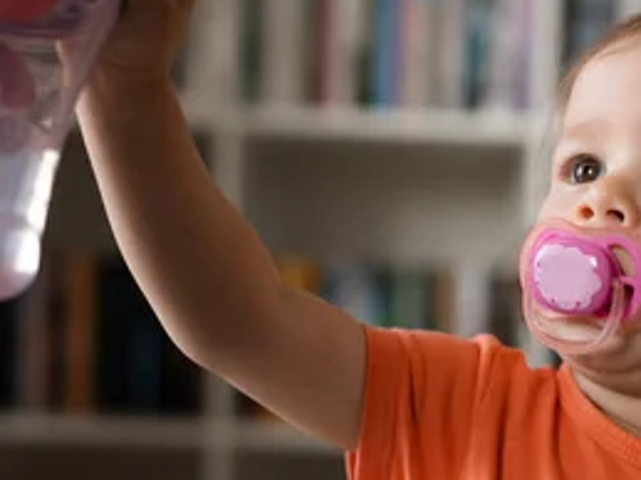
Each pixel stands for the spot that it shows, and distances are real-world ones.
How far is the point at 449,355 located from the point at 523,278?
7 cm

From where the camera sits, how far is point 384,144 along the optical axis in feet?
7.63

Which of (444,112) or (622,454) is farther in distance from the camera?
(444,112)

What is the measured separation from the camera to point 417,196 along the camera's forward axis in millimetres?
2670

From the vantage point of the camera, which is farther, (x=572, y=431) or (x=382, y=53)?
(x=382, y=53)

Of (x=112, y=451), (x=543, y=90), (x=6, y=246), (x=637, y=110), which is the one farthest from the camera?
(x=112, y=451)

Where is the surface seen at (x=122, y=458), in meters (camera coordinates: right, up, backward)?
(-0.37, -0.41, -2.68)

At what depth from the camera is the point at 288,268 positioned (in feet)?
7.45

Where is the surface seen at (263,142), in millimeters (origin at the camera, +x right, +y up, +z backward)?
(-93, 160, -2352)

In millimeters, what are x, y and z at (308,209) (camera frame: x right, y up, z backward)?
(-23, 58, -2672)

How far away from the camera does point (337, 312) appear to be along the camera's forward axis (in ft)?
2.63

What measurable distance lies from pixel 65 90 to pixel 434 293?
1.63 metres

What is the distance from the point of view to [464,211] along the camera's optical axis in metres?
2.67

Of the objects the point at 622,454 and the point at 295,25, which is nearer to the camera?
the point at 622,454

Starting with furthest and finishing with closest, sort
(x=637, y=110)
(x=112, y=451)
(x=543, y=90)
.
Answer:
(x=112, y=451) → (x=543, y=90) → (x=637, y=110)

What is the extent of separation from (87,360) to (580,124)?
1.55m

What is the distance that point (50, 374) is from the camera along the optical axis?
89.0 inches

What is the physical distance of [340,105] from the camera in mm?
2235

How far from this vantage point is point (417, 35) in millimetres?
2222

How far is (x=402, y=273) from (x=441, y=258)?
15.8 inches

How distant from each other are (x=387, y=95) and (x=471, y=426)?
58.2 inches

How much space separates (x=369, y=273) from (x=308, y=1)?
44 centimetres

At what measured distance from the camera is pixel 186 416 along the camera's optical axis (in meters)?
2.24
